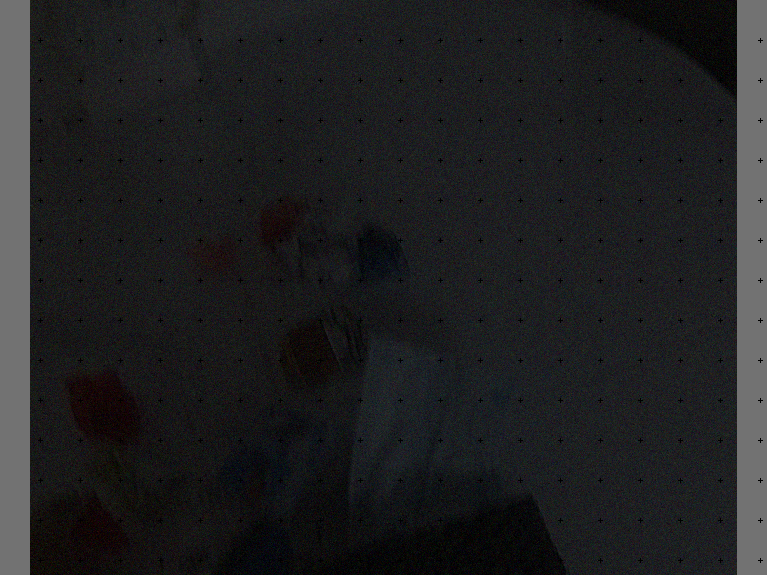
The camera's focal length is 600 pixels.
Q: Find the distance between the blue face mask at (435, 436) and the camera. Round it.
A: 30 cm, roughly.
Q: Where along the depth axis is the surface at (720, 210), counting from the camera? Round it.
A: Estimated at 43 cm.
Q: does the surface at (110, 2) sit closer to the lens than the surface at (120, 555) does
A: nope
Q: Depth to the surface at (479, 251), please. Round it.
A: It's roughly 45 cm from the lens.
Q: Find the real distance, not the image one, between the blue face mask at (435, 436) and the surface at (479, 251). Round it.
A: Best guess: 19 cm.
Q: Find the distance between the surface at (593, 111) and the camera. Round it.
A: 56 cm, roughly.
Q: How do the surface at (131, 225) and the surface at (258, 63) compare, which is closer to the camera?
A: Should be the surface at (131, 225).
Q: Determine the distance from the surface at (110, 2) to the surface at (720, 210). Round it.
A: It's about 87 cm.
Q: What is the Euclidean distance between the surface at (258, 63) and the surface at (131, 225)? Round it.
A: It's about 35 cm.
